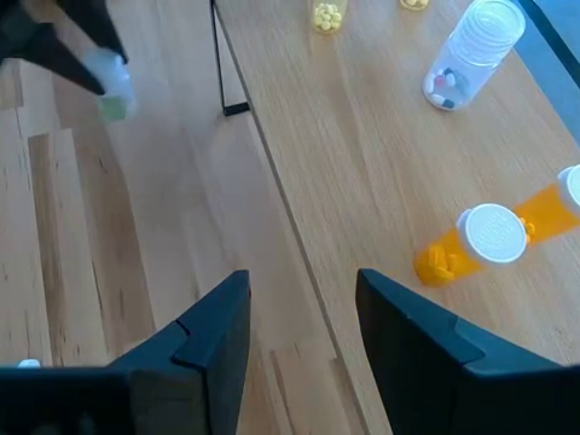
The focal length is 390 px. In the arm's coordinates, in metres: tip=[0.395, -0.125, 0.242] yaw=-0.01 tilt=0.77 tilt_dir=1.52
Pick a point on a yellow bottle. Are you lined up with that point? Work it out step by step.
Yellow bottle: pixel (486, 241)
Where the gripper would land if it went straight down: (272, 353)
Gap right in the picture ≈ 0.080 m
Gap up in the picture ≈ 0.029 m
Picture right, in the arm's axes = (cos(yaw), sin(yaw)) = (cos(-0.01), sin(-0.01)) = (1.000, -0.010)
Picture up, in the arm's axes = (-sin(yaw), cos(yaw)) = (0.010, 1.000)
Move = gap right × picture right + gap up × picture up = 0.080 × (1.000, -0.010) + 0.029 × (0.010, 1.000) = (0.080, 0.028) m
Target = tip + move = (0.395, -0.125) + (0.080, 0.028) = (0.475, -0.097) m
Distance to move = √(0.080² + 0.028²) = 0.085 m
Lined up (within 0.02 m)? 0.085 ≥ 0.02, so no
